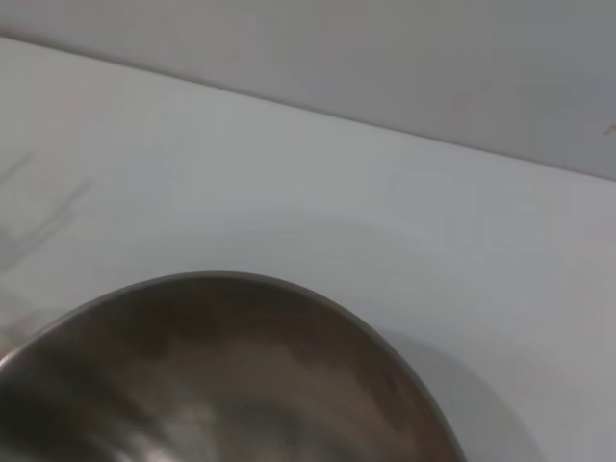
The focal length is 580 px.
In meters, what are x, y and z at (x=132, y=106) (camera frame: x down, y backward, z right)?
(-0.094, -0.437, -0.136)

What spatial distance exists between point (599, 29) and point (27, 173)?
36.0cm

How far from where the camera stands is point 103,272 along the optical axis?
0.342 meters

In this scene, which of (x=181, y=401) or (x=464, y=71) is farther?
(x=464, y=71)

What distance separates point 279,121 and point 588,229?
211 millimetres

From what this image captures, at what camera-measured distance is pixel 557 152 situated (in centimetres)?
35.4

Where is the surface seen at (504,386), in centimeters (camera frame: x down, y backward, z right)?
(7.3, -28.0, 9.1)

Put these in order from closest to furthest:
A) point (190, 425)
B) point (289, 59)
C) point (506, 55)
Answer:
point (190, 425) < point (506, 55) < point (289, 59)

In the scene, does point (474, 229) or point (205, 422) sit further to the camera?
point (474, 229)

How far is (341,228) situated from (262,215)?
0.165ft

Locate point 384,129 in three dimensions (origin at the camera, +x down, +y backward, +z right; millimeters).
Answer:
(-70, -397, 48)

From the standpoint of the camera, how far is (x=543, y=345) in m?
0.290

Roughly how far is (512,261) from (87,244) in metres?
0.249

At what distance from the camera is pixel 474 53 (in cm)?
32.8

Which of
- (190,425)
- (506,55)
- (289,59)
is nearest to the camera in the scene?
(190,425)

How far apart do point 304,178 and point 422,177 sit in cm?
7.5

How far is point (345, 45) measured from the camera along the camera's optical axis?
0.363 metres

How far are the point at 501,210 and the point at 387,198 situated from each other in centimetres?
6.7

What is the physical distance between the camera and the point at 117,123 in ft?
1.398

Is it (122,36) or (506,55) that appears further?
(122,36)

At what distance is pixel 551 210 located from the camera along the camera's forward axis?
1.119ft

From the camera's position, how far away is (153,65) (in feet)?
1.498

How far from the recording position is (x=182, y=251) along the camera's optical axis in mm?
346
